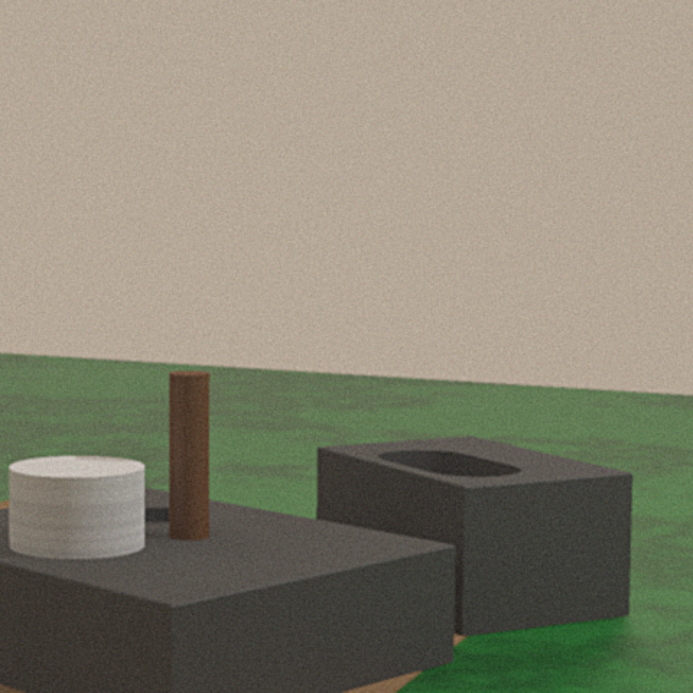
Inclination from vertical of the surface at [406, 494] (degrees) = 0
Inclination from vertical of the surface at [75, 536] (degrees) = 0
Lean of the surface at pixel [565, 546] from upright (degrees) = 0
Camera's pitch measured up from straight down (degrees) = 85
